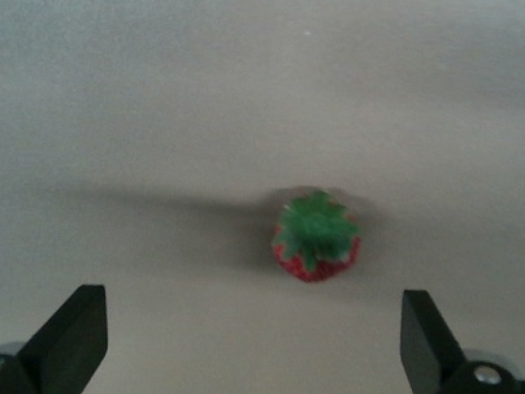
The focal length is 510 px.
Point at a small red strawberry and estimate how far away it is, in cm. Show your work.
Pixel: (315, 243)
Edges: (293, 199), (333, 274)
Size in pixels = sqrt((333 - 293)^2 + (274 - 199)^2) = 85 px
True size ≈ 3.2 cm
Distance = focal length * true size / size in pixels = 510 * 3.2 / 85 = 19.2 cm
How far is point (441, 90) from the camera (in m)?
0.180
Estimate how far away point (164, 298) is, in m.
0.211
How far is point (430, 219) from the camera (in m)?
0.191
